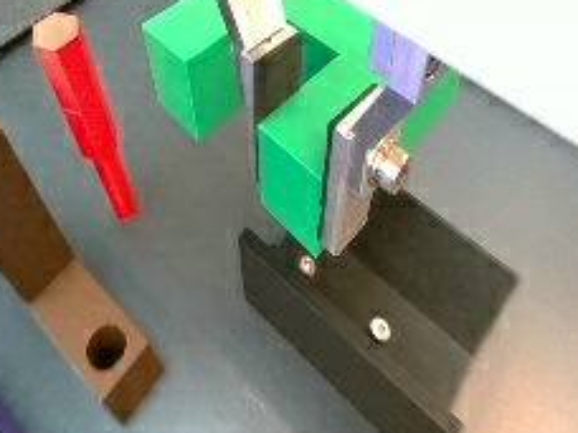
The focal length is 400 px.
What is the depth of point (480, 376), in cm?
22.2
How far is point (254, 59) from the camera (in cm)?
13.4
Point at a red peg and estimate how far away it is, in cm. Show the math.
Pixel: (59, 44)
Opposite edges: (69, 125), (108, 108)
Size in the image = √((108 − 69)² + (125 − 108)²) = 43 px
Real size ≈ 2.1 cm
Distance = focal length × real size ÷ size in the image = 400 × 2.1 ÷ 43 = 19.5 cm
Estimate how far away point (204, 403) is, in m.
0.215
